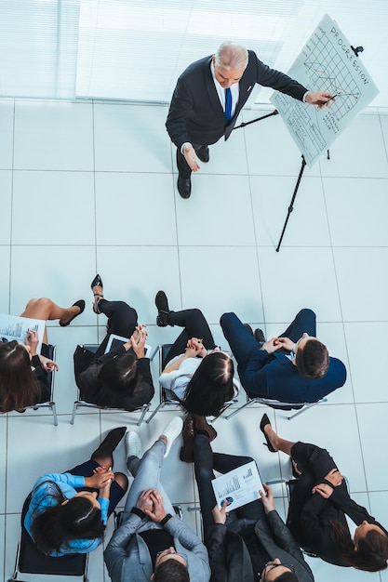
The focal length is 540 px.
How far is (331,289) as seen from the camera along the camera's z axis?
13.9 ft

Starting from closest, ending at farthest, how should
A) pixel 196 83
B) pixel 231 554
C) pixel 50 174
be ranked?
pixel 231 554, pixel 196 83, pixel 50 174

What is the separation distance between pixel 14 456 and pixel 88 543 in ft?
3.25

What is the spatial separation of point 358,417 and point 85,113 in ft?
10.3

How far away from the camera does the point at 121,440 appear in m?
3.59

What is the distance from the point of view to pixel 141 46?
393 centimetres

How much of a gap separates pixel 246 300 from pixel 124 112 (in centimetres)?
183

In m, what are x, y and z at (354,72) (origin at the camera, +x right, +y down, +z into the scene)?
(0.91, -1.25, 3.11)

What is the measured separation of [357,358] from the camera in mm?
4090

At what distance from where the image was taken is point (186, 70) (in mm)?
3467

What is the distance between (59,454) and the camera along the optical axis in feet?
11.5

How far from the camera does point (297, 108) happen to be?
3.62 metres

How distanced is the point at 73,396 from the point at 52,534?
3.68ft

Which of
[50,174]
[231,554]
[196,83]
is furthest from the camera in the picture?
[50,174]

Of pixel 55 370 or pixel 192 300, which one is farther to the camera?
pixel 192 300

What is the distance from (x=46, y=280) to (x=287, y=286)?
179cm

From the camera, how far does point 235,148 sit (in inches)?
177

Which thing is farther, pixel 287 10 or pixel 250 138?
pixel 250 138

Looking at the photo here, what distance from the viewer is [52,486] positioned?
2887mm

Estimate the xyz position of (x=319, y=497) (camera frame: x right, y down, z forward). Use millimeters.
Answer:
(729, 1201, 3158)

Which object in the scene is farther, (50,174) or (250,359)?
(50,174)

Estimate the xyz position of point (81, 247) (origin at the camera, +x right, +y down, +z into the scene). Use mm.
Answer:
(-824, -317, 3986)

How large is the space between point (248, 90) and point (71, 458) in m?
2.67
